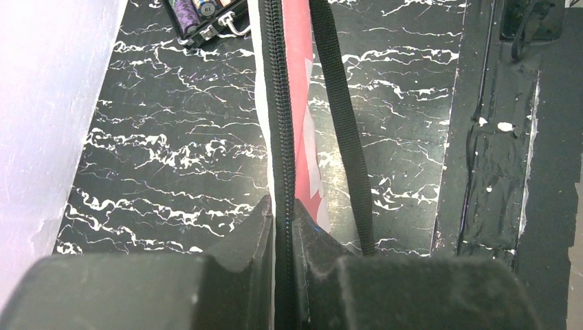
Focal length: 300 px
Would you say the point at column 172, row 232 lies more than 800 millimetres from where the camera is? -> no
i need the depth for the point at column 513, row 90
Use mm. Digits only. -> 415
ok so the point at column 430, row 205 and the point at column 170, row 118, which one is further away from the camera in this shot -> point at column 170, row 118
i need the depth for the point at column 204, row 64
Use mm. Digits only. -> 584
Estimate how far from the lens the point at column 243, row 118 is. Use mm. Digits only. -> 536
